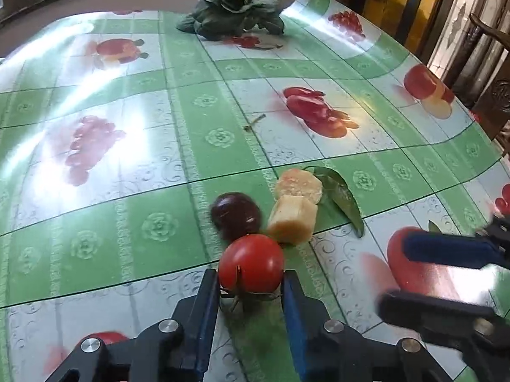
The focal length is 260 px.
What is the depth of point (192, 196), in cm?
16.5
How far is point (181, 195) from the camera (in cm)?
16.5
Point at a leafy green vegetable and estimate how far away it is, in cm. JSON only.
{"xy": [233, 9], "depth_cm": 30.7}
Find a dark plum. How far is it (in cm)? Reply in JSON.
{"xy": [234, 214], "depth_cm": 13.6}
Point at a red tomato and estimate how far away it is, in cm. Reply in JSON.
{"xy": [251, 263], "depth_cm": 11.0}
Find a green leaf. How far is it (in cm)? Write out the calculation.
Location: (339, 196)
Endpoints: (318, 165), (364, 232)
Size in pixels = √((364 − 318)² + (232 − 165)²) = 81 px
Actual size ≈ 5.7 cm
Depth = focal length × actual size ÷ size in pixels = 260 × 5.7 ÷ 81 = 18.3 cm
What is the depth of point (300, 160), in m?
0.195
